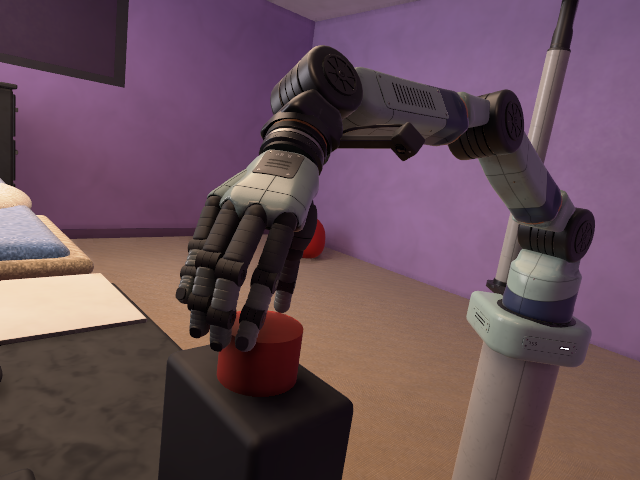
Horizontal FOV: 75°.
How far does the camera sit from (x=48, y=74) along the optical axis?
3.561 meters

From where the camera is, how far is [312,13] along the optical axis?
494.1 cm

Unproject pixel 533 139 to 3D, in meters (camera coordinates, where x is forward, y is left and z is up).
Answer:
(1.061, -0.539, 0.254)

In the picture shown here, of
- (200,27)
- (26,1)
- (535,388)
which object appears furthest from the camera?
(200,27)

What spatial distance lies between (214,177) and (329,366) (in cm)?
319.2

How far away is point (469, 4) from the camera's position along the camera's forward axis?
3.747 meters

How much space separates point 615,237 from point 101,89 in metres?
4.408

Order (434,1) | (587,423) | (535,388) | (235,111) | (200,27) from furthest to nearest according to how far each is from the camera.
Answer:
(235,111) → (200,27) → (434,1) → (587,423) → (535,388)

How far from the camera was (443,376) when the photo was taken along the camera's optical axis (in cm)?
229.1

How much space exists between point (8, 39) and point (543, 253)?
414.6cm

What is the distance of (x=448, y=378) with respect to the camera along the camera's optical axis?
7.469 feet

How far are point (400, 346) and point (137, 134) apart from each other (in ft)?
10.662

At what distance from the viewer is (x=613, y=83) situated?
297.9 cm

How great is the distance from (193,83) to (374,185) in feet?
7.196

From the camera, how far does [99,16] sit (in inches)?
145.75

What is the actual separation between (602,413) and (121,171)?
4.225m

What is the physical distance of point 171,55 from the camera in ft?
13.732

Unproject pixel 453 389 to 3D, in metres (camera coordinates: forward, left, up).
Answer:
(2.167, -0.688, -0.770)

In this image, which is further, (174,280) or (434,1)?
(434,1)

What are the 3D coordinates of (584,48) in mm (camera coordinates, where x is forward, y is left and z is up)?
(3104, -1953, 1414)

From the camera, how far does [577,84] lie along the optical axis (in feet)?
10.313

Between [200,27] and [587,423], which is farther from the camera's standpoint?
[200,27]

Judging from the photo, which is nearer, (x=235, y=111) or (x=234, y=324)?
(x=234, y=324)
